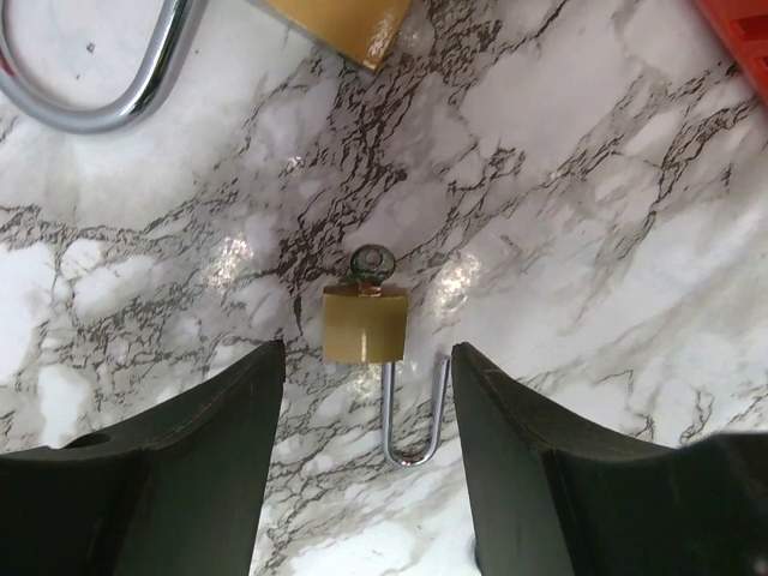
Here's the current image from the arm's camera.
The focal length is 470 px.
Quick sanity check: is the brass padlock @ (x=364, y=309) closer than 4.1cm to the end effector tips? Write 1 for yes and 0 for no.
1
